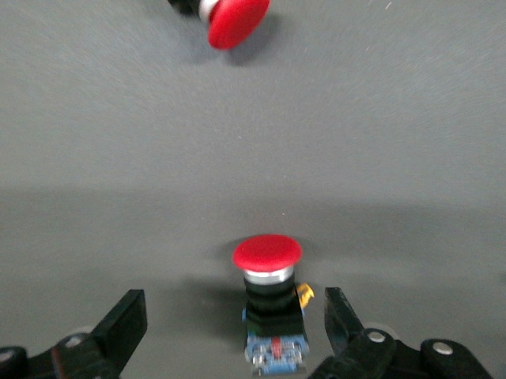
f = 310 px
distance gripper fingertips→the red button at 268,294? Measure in cm. -> 2.0
